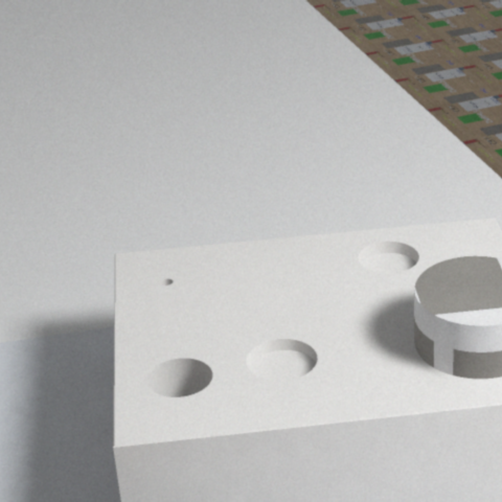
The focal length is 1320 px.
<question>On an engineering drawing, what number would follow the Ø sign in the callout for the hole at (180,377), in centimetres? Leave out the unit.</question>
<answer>2.7</answer>
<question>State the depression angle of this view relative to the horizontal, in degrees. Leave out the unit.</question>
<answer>31</answer>
